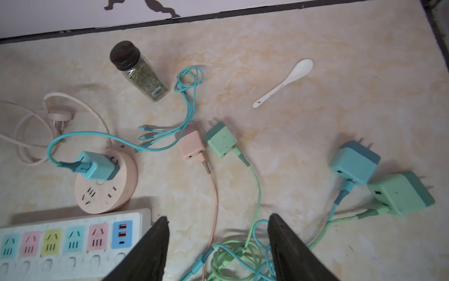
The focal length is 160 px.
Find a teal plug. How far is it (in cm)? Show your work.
Position in the image: (94, 165)
Edges: (86, 178), (90, 152)
Apparent size = √((90 − 86)² + (178 − 152)²) = 26 px
Actual size ≈ 3.7 cm
Depth = focal length × actual size ÷ apparent size = 160 × 3.7 ÷ 26 = 22.8 cm
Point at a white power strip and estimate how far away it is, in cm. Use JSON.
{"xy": [74, 248], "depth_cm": 24.4}
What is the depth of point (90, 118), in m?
0.350
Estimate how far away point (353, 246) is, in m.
0.213
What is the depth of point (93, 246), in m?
0.240
